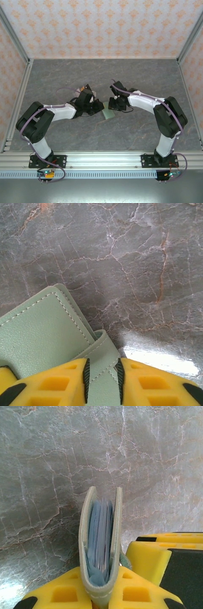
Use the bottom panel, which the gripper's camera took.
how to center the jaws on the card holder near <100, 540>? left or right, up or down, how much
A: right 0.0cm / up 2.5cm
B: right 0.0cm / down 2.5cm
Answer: A
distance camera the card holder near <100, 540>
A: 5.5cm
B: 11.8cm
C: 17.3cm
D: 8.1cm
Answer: D
